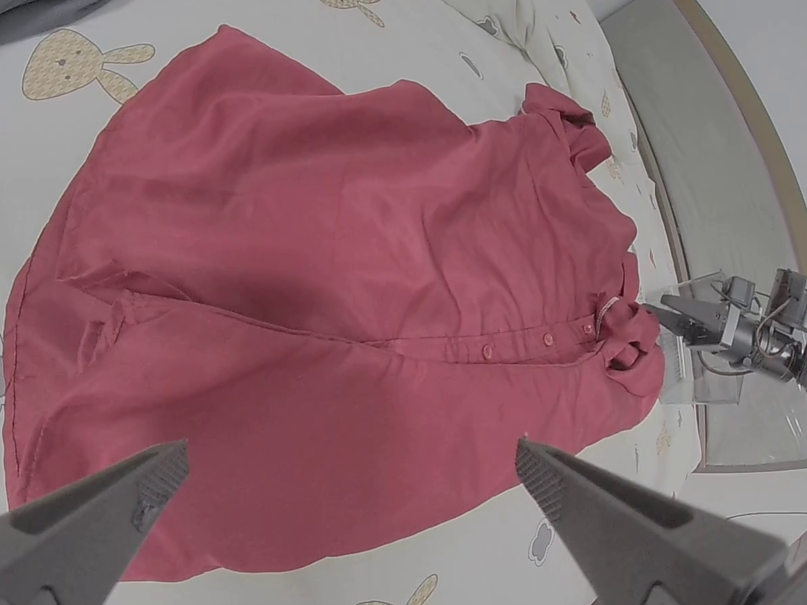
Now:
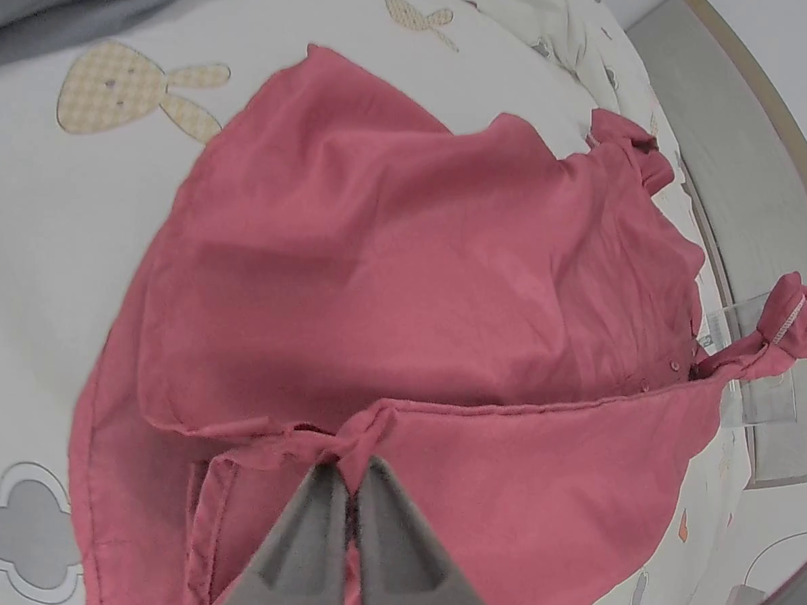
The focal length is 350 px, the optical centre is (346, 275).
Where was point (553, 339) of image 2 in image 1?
[417, 278]
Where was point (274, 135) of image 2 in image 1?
[172, 98]
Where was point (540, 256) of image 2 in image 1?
[413, 202]
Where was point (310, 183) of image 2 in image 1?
[196, 133]
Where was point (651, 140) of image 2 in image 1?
[586, 115]
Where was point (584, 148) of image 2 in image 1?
[506, 117]
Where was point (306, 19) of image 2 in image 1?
[229, 3]
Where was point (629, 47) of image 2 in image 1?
[597, 31]
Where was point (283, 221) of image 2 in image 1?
[171, 160]
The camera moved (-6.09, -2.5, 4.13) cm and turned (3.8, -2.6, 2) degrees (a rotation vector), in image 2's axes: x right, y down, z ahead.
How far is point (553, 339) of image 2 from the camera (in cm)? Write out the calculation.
Match in image 1: (417, 278)
Lens distortion: too large to triangulate
Estimated depth ~ 18.0 cm
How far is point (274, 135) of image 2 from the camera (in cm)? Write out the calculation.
Match in image 1: (172, 98)
Lens distortion: too large to triangulate
Estimated depth ~ 13.7 cm
